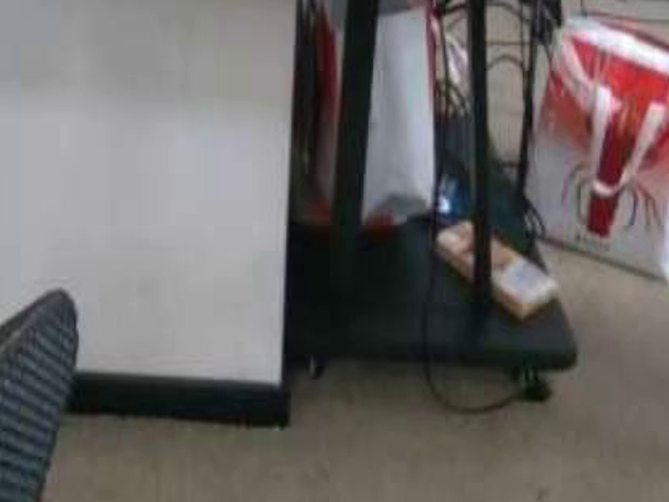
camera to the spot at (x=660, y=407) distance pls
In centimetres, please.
113.0 centimetres

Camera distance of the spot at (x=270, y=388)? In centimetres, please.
100.6 centimetres

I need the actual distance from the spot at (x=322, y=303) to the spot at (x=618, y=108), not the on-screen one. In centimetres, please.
58.9 centimetres

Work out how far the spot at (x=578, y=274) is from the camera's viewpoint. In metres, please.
1.376 metres

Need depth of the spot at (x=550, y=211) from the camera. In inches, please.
55.6 inches

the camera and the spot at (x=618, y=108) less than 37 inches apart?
no

